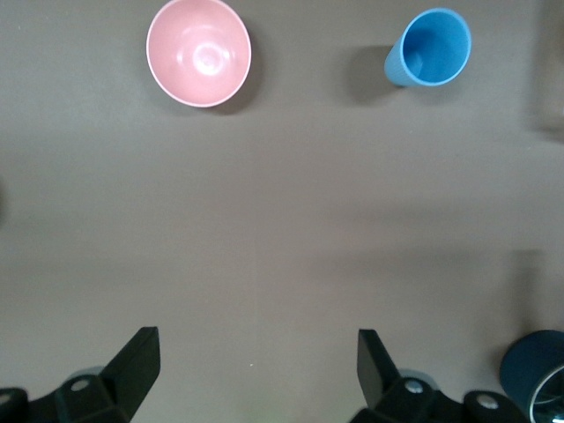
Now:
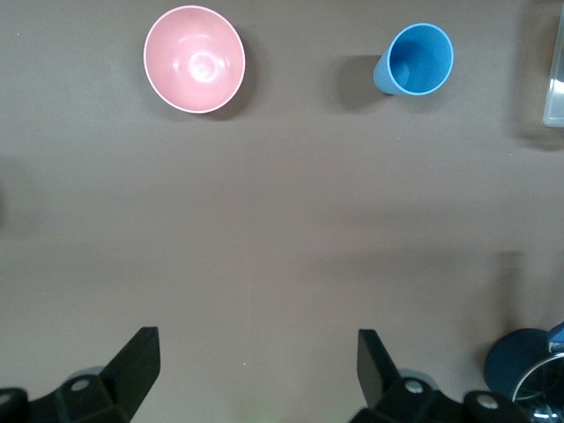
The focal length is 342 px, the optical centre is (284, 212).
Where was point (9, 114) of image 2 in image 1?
[10, 109]
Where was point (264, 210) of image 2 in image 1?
[271, 207]
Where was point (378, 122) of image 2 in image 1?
[389, 115]
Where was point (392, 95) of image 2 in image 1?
[404, 87]
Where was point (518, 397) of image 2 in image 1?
[536, 402]
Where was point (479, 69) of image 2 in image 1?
[496, 58]
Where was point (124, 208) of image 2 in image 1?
[128, 205]
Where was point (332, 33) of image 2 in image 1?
[342, 23]
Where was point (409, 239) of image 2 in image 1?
[421, 237]
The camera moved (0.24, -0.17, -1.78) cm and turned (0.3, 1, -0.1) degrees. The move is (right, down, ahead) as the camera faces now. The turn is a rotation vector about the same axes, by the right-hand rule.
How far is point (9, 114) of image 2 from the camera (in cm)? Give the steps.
Match in image 1: (10, 109)
Lens distortion: small
With the camera's turn undone = (10, 109) rotated by (-0.3, -1, 0.1) degrees = (1, 109)
Disparity in x = 1 - 9 = -8 px, too small to triangulate
Depth by eye ≈ 51.3 cm
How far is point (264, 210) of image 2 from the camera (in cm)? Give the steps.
Match in image 1: (271, 207)
Lens distortion: small
With the camera's turn undone = (271, 207) rotated by (-0.3, -1, 0.1) degrees = (265, 209)
Disparity in x = 265 - 264 = 1 px, too small to triangulate
Depth by eye ≈ 55.7 cm
